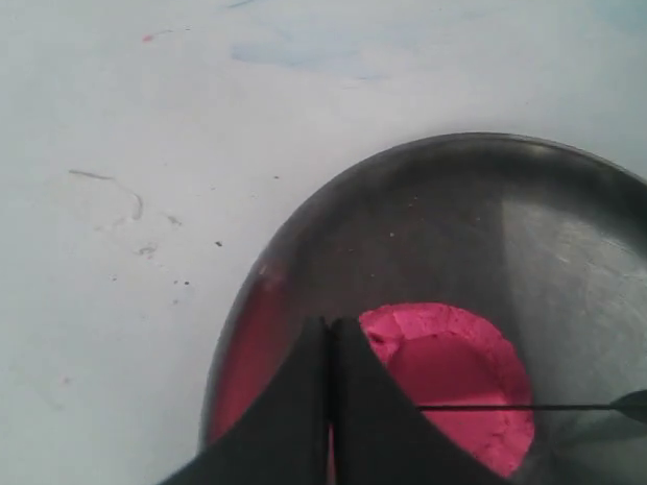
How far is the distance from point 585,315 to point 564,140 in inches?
3.63

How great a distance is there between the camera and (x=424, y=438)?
7.2 centimetres

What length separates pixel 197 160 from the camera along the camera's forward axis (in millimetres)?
221

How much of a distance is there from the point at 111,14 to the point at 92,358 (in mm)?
161

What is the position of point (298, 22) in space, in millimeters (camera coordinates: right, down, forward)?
(-13, -114, 262)

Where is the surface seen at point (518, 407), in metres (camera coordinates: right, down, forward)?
(0.064, 0.054, 0.174)

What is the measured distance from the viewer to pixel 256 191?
8.68 inches

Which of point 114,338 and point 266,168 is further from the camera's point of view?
point 266,168

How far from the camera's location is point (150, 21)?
0.244m

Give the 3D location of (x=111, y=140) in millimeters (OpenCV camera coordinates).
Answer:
(-90, -43, 217)

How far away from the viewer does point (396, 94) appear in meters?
0.256

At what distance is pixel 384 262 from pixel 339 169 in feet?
0.157

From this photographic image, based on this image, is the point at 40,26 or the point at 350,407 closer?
the point at 350,407

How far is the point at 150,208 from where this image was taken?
0.209 metres

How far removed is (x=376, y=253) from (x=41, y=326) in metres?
0.129

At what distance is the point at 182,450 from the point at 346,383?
115 mm

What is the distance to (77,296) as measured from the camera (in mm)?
191

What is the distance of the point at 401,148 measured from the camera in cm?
22.7

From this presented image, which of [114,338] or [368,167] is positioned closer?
[114,338]

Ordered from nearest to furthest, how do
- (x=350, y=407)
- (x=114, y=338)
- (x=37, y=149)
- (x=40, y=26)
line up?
1. (x=350, y=407)
2. (x=114, y=338)
3. (x=37, y=149)
4. (x=40, y=26)

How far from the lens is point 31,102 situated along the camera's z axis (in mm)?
217

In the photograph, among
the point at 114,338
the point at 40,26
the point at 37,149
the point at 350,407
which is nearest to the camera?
the point at 350,407

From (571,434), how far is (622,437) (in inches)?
0.90
